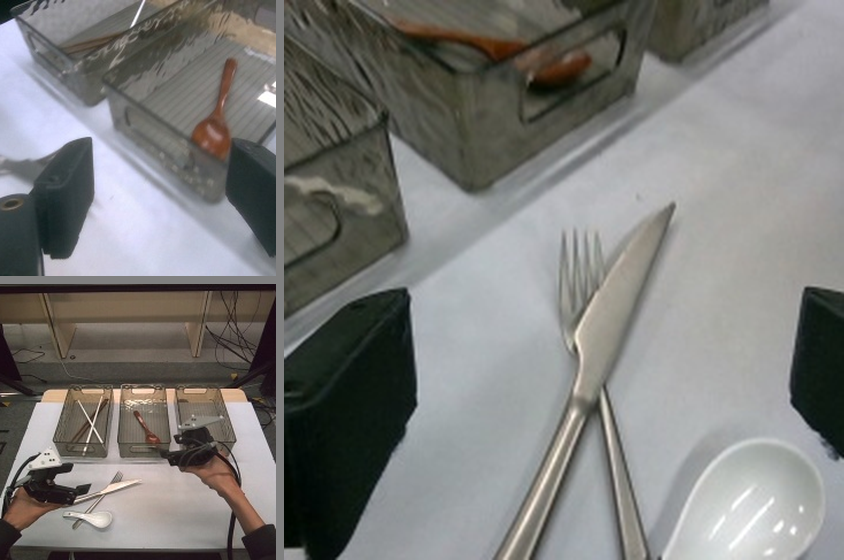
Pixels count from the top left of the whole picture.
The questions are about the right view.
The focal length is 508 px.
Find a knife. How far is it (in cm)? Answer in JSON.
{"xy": [607, 316], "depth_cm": 23.7}
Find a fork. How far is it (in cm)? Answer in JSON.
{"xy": [577, 265], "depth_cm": 26.0}
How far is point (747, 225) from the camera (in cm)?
28.8
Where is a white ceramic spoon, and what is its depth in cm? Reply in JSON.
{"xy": [751, 509], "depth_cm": 19.0}
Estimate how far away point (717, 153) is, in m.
0.320
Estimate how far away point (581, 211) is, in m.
0.283
